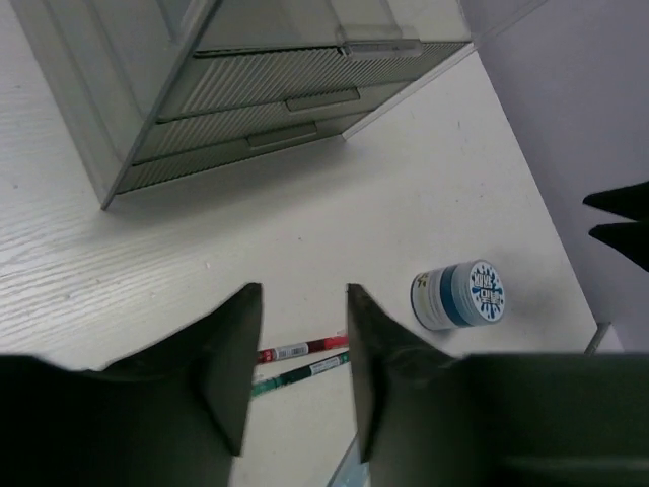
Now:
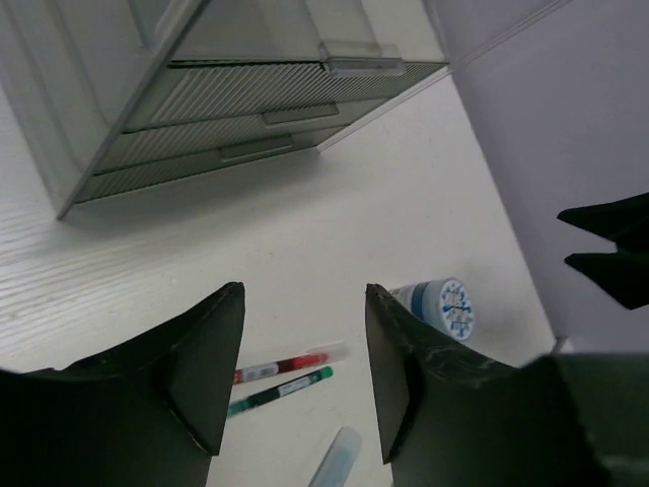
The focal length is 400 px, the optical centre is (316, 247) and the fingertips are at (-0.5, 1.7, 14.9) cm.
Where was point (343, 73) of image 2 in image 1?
[361, 56]
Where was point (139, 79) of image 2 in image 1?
[169, 71]
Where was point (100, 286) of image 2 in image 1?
[142, 270]
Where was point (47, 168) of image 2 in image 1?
[91, 163]
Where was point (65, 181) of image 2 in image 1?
[107, 173]
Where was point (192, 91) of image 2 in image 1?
[217, 81]
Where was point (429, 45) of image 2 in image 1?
[451, 21]
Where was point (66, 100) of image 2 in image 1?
[106, 97]
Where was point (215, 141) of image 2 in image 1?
[242, 130]
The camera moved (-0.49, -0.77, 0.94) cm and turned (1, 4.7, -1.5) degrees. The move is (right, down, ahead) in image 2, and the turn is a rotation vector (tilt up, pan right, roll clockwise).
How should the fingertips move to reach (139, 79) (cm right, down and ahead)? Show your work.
Match in image 1: (169, 71)
Lens distortion: small
Corrected for the turn = (169, 71) rotated by (-1, -4.7, 1.5) degrees = (137, 69)
Shift in y = 69 - 79 = -10 px
Pixels from centre = 69 - 247 = -178 px
Depth = (focal length · move down - pixels from centre · move ahead) / shift = (400 · (-0.77) - (-178) · 0.94) / (-10) = (-308 - (-167.32)) / (-10) = -140.68 / (-10) = 14.1 cm
Right of the camera = (x - centre x) · depth / focal length = (139 - 316) · 14.1 / 400 = -6.2 cm
Down from the camera = (y - centre y) · depth / focal length = (79 - 247) · 14.1 / 400 = -5.9 cm
From the fingertips = (right, down, depth) - fingertips = (-6.2, -5.9, 14.1) - (-0.5, 1.7, 14.9) = (-5.7, -7.6, -0.8) cm
Between the fingers? no
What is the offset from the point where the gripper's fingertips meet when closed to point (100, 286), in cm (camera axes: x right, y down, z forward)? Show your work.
Match in image 1: (142, 270)
Lens distortion: small
Corrected for the turn = (142, 270) rotated by (-1, -4.7, 1.5) degrees = (101, 273)
Shift in y = 273 - 286 = -13 px
Pixels from centre = 273 - 247 = 26 px
Depth = (focal length · move down - pixels from centre · move ahead) / shift = (400 · (-0.77) - 26 · 0.94) / (-13) = (-308 - 24.44) / (-13) = -332.44 / (-13) = 25.6 cm
Right of the camera = (x - centre x) · depth / focal length = (100 - 316) · 25.6 / 400 = -13.8 cm
Down from the camera = (y - centre y) · depth / focal length = (286 - 247) · 25.6 / 400 = 2.5 cm
From the fingertips = (right, down, depth) - fingertips = (-13.8, 2.5, 25.6) - (-0.5, 1.7, 14.9) = (-13.3, 0.8, 10.7) cm
Between the fingers? no
